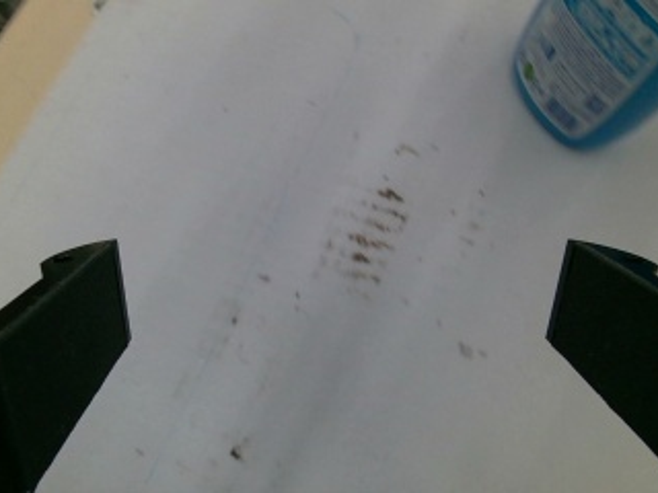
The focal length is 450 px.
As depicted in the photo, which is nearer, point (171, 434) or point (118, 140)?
point (171, 434)

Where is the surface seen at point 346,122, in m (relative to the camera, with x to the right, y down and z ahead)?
(0.011, -0.084, 0.302)

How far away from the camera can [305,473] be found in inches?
9.77

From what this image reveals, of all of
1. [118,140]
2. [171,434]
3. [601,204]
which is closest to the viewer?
[171,434]

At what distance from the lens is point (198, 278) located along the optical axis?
0.278m

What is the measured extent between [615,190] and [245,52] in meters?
0.260

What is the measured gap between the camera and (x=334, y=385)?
0.259 m

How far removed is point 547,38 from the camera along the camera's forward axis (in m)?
0.257

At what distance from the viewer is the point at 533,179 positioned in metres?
0.286

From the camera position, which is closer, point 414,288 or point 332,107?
point 414,288

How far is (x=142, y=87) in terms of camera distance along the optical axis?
1.037 feet

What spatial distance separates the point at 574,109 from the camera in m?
0.264

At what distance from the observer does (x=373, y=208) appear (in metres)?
0.286

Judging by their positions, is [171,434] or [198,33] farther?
[198,33]

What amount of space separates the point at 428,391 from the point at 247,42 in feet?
0.875

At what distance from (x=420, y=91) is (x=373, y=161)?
0.060 meters

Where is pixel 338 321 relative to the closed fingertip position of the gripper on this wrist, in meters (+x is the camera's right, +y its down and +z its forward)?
(0.003, 0.038, 0.155)

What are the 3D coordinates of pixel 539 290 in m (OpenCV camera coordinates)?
(0.123, 0.026, 0.269)

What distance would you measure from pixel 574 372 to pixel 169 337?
0.236 meters

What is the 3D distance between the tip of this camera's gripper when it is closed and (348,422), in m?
0.168

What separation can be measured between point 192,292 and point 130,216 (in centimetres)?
7.0

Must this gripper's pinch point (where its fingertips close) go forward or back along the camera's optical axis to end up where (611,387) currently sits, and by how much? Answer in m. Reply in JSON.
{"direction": "back", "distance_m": 0.028}

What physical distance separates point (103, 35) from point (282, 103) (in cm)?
15.6

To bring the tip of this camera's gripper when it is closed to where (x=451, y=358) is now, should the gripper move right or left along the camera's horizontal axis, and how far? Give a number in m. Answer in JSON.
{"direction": "right", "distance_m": 0.068}

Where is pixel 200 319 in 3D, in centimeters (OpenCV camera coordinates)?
(-8.0, 4.5, 27.2)

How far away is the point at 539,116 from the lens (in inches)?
11.41

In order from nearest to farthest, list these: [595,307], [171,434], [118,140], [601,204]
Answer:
[595,307] < [171,434] < [601,204] < [118,140]
